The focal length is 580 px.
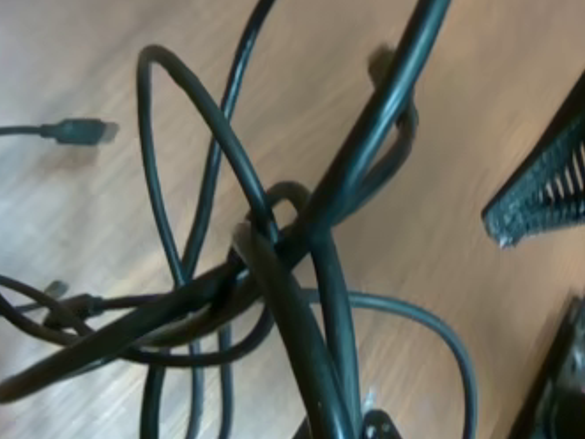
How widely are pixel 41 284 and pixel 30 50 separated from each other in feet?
0.45

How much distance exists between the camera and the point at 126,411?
1.166 feet

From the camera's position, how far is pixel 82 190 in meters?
0.36

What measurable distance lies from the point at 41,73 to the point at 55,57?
0.01 m

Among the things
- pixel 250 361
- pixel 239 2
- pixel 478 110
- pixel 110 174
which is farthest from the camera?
pixel 478 110

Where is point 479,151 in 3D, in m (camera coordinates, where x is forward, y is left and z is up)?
(0.572, -0.192, 0.070)

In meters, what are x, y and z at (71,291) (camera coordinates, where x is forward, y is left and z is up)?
(0.349, 0.127, -0.042)

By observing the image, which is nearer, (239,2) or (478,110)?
(239,2)

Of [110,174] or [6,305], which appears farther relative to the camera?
[110,174]

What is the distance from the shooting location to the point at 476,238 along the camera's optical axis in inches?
21.69

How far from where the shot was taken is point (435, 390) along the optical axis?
0.49 meters

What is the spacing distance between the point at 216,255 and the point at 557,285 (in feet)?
1.34

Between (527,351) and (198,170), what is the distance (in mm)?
388

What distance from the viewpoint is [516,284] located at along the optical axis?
0.57m

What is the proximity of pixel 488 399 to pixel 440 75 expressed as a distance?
318 millimetres

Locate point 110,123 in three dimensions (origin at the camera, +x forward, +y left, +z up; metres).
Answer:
(0.377, 0.113, 0.061)

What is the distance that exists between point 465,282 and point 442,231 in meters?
0.06

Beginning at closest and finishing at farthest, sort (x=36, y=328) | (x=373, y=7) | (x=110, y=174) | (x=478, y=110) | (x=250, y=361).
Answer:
1. (x=36, y=328)
2. (x=110, y=174)
3. (x=250, y=361)
4. (x=373, y=7)
5. (x=478, y=110)

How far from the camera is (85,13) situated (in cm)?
37.9

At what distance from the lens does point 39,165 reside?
35.2 cm

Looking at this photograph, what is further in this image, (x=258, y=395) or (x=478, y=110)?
(x=478, y=110)

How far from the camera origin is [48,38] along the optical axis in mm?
365

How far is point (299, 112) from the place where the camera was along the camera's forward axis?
1.497 ft
